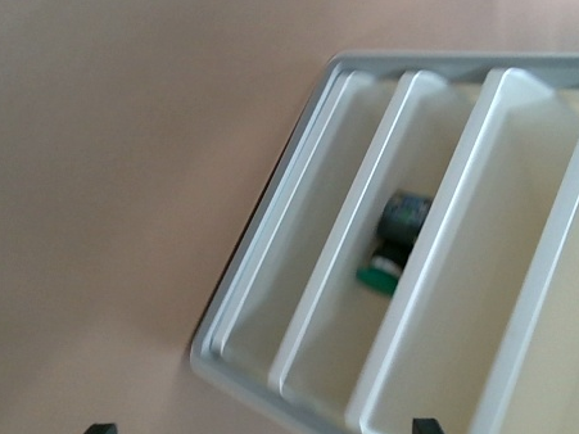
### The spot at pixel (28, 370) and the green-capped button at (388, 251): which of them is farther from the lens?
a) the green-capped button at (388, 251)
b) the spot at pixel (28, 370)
a

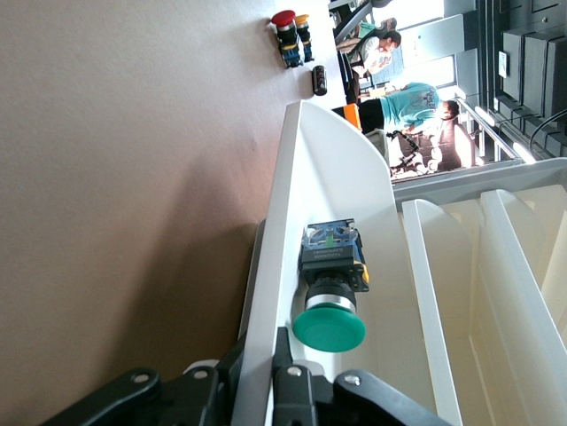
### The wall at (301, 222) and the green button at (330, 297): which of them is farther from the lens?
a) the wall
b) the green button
a

